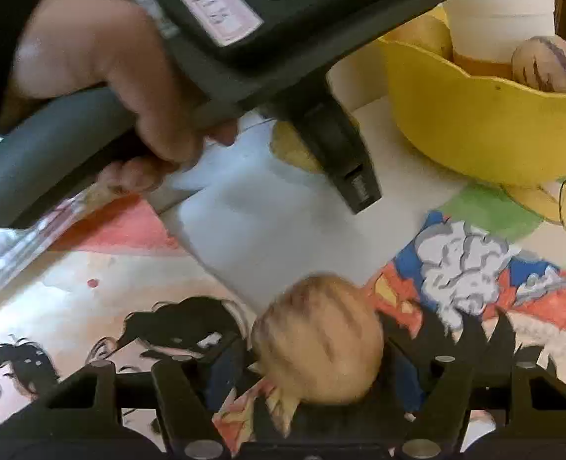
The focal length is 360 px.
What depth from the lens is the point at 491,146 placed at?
204mm

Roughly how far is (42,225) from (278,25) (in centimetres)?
16.9

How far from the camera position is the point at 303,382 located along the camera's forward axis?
0.107 meters

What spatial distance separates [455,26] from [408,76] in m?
0.053

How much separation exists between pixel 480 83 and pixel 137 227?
0.725 feet

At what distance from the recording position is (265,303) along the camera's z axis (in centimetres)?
18.9

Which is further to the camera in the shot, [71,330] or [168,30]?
[71,330]

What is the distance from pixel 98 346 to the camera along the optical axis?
0.578 ft

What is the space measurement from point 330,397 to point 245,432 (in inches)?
2.16

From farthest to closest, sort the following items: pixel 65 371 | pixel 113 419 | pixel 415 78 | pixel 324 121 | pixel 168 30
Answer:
pixel 415 78 > pixel 65 371 > pixel 324 121 > pixel 168 30 > pixel 113 419

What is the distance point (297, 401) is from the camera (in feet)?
0.482

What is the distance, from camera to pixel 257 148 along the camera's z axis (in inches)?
11.34

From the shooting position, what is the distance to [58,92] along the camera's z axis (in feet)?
0.287

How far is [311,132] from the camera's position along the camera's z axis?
0.133 m

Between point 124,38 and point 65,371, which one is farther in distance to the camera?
point 65,371

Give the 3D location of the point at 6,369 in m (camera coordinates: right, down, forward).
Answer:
(-0.166, 0.078, 0.163)

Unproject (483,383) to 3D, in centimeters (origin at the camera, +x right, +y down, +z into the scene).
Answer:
(5.0, 3.8, 7.8)

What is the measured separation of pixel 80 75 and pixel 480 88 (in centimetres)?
18.7

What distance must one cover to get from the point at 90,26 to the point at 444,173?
0.245 metres

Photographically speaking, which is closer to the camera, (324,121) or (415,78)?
(324,121)

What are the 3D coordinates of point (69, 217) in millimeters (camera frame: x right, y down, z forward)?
(-121, -9, 186)

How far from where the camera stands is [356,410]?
0.141m

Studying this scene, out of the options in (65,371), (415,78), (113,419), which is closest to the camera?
(113,419)
